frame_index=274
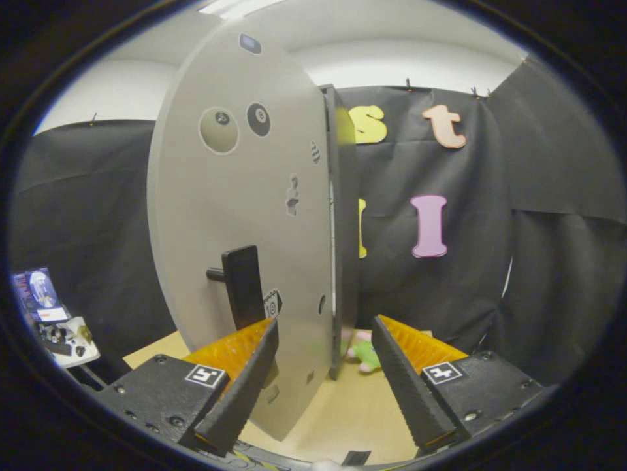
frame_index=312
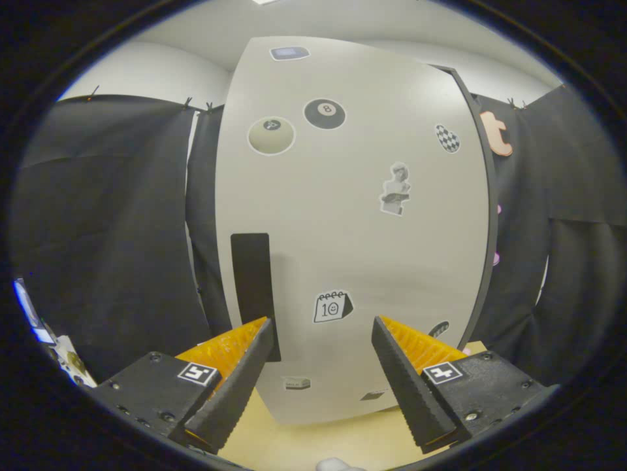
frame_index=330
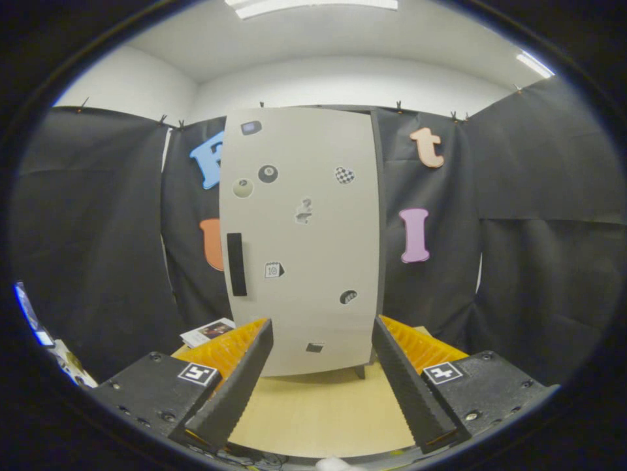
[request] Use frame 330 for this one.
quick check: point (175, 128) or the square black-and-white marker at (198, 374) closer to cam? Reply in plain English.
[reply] the square black-and-white marker at (198, 374)
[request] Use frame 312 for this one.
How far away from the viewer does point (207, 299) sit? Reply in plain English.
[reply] Depth: 98.6cm.
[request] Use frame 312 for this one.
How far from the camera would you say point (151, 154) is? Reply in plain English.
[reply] The camera is 76.4cm from point (151, 154).
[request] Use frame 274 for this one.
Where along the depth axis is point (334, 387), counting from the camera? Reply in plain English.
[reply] I'd say 49.8cm.
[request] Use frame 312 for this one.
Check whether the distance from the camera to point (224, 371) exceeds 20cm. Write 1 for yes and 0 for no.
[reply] 0
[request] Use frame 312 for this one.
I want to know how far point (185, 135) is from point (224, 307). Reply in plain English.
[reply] Estimated: 111.6cm.
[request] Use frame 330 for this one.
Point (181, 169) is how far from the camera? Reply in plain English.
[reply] Close to 105.8cm.
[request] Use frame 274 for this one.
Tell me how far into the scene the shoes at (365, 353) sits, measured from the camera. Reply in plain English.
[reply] 57.4cm.
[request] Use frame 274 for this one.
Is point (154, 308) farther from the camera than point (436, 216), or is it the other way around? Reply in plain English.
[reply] Point (154, 308), it's more distant.
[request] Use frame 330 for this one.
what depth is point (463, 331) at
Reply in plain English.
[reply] Roughly 94.3cm from the viewpoint.
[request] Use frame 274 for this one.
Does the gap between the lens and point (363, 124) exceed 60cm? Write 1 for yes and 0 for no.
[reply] 1
